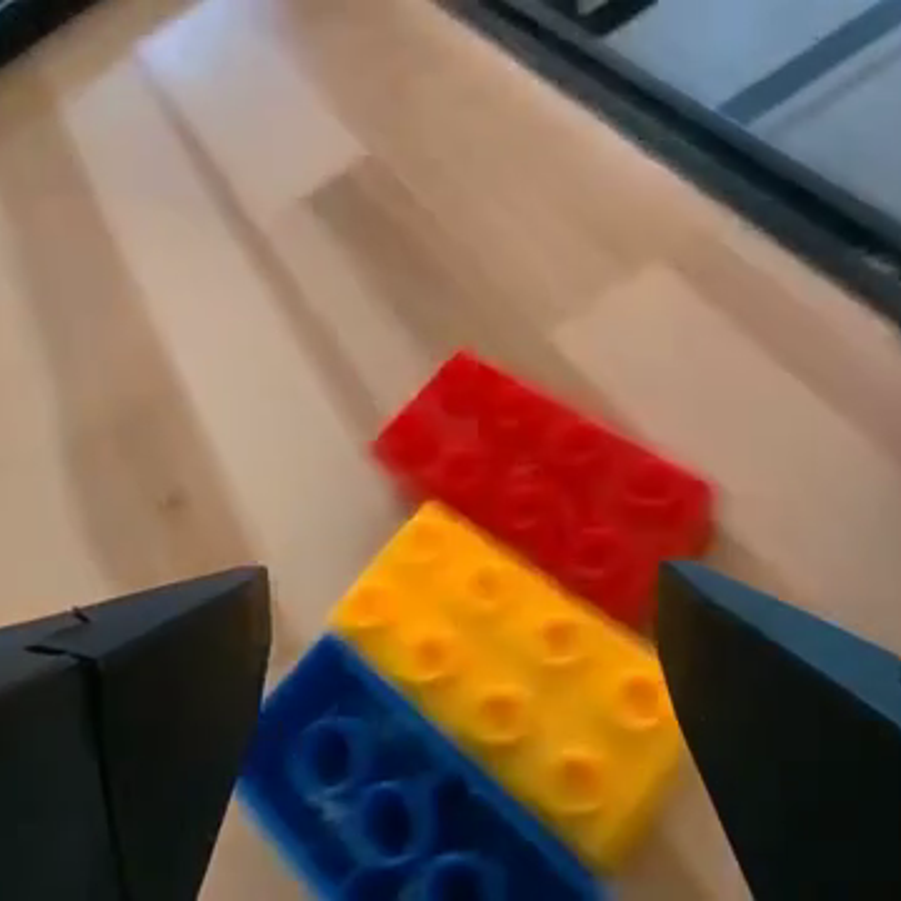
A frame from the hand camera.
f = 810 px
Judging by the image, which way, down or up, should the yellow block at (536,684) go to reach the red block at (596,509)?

up

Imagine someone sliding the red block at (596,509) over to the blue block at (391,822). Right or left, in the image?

left

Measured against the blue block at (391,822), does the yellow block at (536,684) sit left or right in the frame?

right

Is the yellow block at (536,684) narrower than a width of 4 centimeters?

Yep

